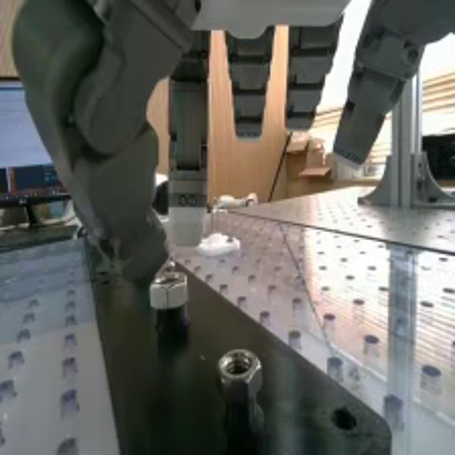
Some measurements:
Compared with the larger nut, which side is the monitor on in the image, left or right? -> left
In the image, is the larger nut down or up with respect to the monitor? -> down
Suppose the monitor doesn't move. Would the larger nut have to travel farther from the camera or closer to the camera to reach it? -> farther
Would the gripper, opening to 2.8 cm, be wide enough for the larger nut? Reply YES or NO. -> YES
